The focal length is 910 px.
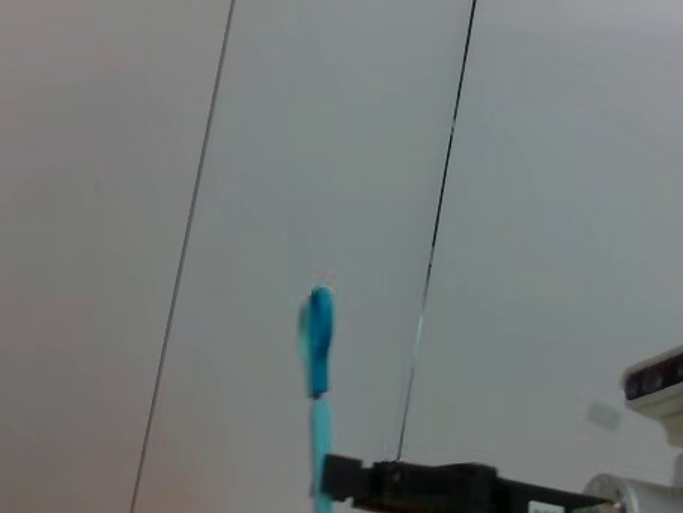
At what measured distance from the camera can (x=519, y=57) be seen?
3.297ft

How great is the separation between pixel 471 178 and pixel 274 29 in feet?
1.174

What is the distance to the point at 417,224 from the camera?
0.970 m

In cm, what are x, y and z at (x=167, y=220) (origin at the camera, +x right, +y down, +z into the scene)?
(-11.8, -2.5, 61.4)

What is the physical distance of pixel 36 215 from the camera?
512 mm

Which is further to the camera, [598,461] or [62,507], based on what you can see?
[598,461]

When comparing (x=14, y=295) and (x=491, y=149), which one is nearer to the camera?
(x=14, y=295)

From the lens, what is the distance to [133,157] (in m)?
0.580

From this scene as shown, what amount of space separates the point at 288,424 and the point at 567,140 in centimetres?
42.5

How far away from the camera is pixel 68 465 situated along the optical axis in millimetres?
551

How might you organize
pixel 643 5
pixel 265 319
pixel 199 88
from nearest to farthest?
pixel 199 88 → pixel 265 319 → pixel 643 5

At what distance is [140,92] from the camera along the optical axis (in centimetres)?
58.1

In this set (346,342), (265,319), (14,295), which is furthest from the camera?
(346,342)

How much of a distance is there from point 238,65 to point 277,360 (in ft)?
0.790

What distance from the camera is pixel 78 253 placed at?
543 millimetres

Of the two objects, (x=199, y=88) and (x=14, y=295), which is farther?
(x=199, y=88)

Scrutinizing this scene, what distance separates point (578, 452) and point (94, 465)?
19.85 inches

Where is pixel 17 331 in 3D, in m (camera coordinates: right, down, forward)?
(-0.182, 0.042, 0.506)

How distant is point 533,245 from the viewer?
956mm

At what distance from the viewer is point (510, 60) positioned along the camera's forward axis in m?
1.008

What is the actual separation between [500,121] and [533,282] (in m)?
0.180

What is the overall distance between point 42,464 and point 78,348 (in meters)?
0.071

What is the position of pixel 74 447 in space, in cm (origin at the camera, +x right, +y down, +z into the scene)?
(-16.4, 11.8, 55.4)
